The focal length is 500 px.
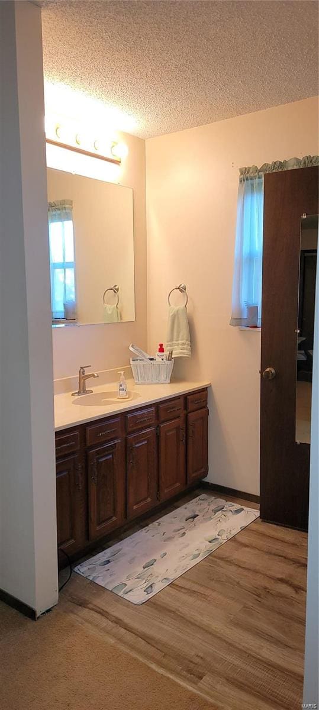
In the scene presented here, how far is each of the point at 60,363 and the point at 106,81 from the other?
1.61 meters

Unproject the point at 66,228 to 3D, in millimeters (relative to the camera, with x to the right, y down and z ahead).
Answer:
(-575, -783, 3096)

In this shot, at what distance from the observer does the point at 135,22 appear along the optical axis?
2.08 metres

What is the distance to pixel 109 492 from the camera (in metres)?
2.76

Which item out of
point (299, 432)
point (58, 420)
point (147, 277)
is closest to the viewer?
point (58, 420)

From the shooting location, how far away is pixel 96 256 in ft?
11.0

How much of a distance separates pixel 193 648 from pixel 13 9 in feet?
8.67

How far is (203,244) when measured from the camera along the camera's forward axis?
3.49 meters

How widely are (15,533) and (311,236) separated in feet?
7.22

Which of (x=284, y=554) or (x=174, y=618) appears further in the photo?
(x=284, y=554)

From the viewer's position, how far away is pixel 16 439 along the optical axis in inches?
87.0

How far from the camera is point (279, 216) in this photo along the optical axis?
2.94 m

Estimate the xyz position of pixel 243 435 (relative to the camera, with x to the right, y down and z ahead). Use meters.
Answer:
(0.58, 0.55, 3.43)

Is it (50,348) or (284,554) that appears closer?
(50,348)

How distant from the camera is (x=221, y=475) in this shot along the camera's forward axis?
3582 millimetres

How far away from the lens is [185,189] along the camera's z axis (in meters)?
3.54

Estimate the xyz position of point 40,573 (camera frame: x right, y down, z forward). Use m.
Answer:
(-0.53, 0.97, 2.22)

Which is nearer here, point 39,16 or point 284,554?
point 39,16

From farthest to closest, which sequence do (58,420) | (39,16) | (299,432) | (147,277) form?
(147,277), (299,432), (58,420), (39,16)

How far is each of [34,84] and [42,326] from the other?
38.7 inches

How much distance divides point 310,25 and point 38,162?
130 centimetres

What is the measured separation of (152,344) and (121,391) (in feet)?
2.64

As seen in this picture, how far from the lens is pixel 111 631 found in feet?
7.06
